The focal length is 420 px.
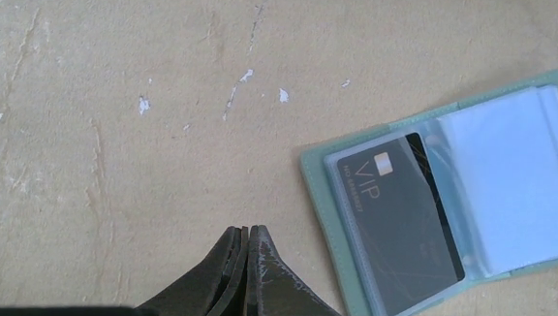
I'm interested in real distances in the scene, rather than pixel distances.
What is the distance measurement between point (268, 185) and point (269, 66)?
6.3cm

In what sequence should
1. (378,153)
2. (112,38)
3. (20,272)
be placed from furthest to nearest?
(378,153), (112,38), (20,272)

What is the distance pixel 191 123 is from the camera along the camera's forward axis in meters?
0.206

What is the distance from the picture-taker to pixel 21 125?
0.185m

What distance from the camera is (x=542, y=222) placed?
0.748 ft

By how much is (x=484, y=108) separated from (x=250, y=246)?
173 millimetres

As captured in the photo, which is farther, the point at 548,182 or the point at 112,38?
the point at 548,182

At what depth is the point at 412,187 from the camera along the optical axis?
0.748 ft

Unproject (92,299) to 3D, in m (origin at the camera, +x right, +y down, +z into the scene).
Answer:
(-0.085, 0.064, 0.187)

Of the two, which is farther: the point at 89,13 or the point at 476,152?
the point at 476,152

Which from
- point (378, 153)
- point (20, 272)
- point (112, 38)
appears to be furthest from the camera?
point (378, 153)

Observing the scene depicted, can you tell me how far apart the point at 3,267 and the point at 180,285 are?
0.136m

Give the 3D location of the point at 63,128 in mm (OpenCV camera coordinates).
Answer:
(-100, -14, 190)

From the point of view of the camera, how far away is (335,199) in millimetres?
217

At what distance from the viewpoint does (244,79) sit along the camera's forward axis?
216 mm

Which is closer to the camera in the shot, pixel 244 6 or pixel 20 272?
pixel 20 272

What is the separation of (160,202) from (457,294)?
0.564 ft

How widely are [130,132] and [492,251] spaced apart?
8.16 inches

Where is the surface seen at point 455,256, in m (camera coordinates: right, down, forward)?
(0.099, 0.055, 0.232)

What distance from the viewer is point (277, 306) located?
7.6cm

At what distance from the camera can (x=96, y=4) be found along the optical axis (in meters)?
0.199

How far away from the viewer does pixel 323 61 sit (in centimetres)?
22.9
